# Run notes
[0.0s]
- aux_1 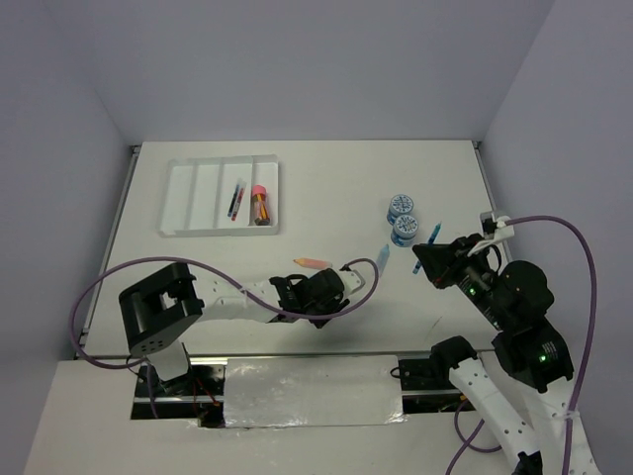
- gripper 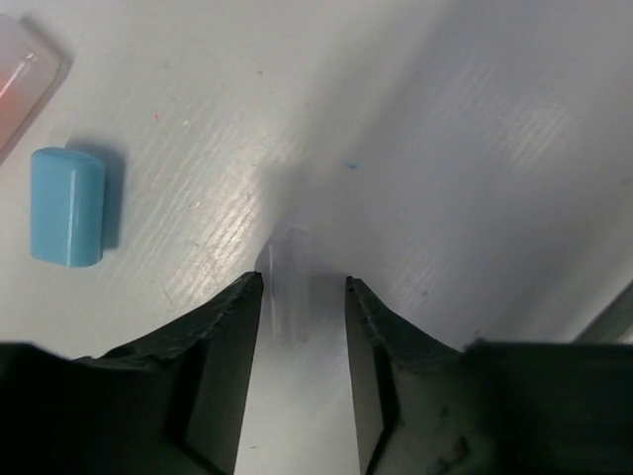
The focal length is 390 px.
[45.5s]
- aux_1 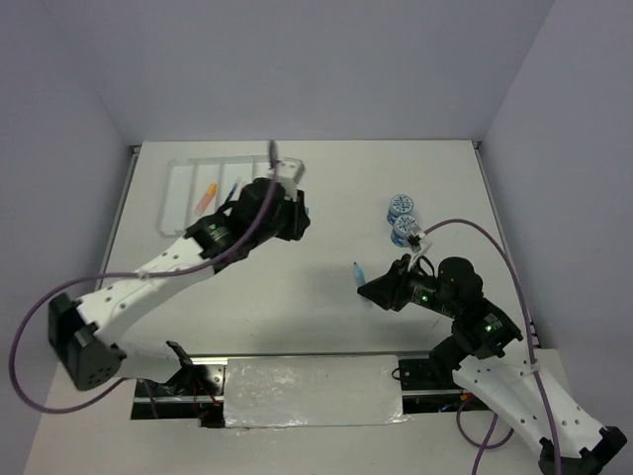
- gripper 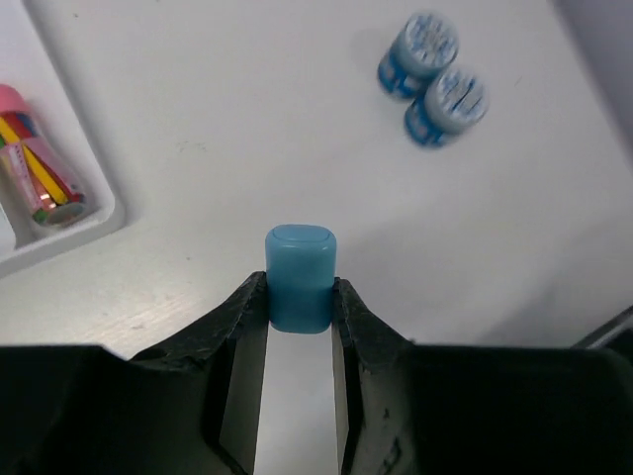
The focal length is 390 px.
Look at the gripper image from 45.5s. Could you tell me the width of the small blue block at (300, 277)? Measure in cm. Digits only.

2.4

